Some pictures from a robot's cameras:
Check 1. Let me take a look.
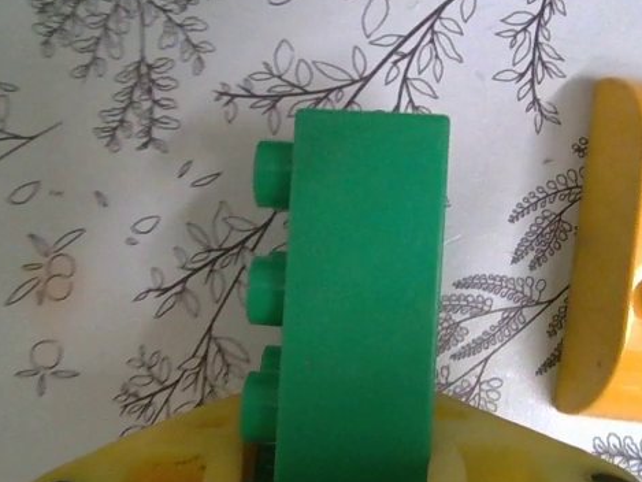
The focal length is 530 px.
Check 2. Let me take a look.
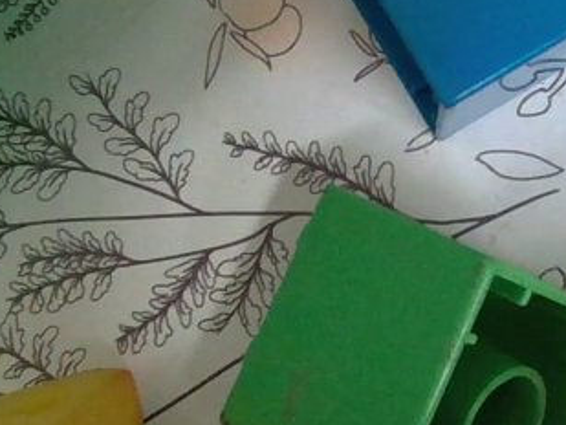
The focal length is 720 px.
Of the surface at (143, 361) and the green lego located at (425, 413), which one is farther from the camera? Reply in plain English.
That would be the surface at (143, 361).
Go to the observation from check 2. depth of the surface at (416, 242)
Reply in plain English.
The depth is 7.3 centimeters.
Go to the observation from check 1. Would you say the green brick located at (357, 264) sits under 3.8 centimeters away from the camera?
nope
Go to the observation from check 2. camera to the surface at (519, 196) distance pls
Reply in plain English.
9.4 centimeters.
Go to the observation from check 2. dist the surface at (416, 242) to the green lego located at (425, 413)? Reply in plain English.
1.7 centimeters
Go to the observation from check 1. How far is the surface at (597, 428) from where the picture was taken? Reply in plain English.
It's 10.3 centimeters away.
